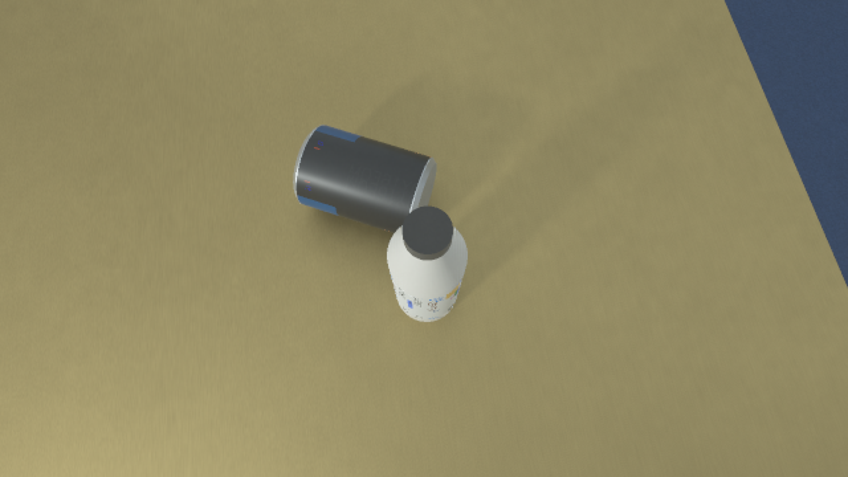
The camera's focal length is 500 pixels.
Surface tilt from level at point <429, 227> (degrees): 0
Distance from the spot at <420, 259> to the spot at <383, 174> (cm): 13.1
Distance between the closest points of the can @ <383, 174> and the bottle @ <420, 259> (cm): 1.7
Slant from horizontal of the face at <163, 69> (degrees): 0
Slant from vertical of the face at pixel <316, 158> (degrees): 77
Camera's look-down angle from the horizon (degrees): 72
